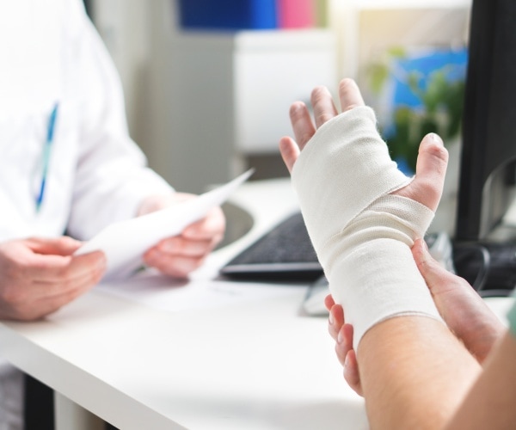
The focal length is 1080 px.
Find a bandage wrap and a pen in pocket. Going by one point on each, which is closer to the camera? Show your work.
Bandage wrap: pixel (361, 222), depth ≈ 101.9 cm
Pen in pocket: pixel (46, 155), depth ≈ 152.4 cm
Comparison: 101.9 < 152.4
Closer to the camera: bandage wrap
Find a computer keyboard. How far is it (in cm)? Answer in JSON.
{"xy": [278, 254], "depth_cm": 142.5}
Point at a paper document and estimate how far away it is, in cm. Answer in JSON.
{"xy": [152, 229], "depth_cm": 127.3}
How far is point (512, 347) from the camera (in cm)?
83.2
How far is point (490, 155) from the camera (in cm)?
126.7
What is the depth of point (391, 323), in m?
0.949
